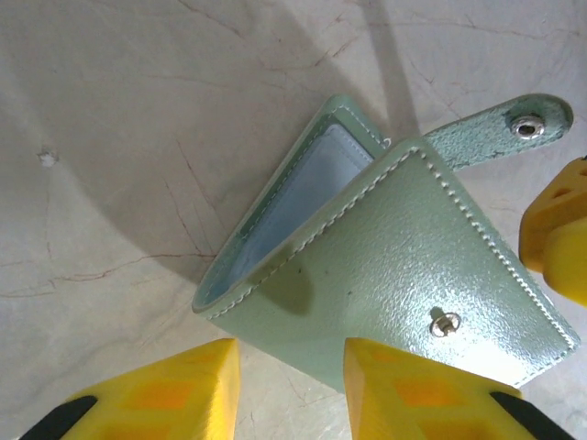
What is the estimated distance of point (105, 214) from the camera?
0.094 meters

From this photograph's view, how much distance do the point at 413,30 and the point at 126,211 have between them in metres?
0.127

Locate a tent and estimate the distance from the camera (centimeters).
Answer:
(413, 258), 8.8 centimeters

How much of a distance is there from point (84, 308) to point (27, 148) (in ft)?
0.137

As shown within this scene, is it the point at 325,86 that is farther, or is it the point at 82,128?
the point at 325,86

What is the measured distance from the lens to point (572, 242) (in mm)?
77

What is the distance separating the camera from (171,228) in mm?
102

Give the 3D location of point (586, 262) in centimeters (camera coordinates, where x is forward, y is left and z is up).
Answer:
(7.6, -6.3, -0.9)

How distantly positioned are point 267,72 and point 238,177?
1.36 inches

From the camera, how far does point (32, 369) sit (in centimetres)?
8.8

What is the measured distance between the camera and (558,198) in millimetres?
94

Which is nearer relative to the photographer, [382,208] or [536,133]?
[382,208]

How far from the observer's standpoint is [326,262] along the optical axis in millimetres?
87

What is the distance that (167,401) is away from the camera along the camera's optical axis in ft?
0.211

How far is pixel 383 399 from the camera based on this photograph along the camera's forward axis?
2.41 inches

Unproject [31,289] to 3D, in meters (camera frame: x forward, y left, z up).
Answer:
(0.087, 0.063, -0.017)

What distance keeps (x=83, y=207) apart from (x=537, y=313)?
12.7 centimetres
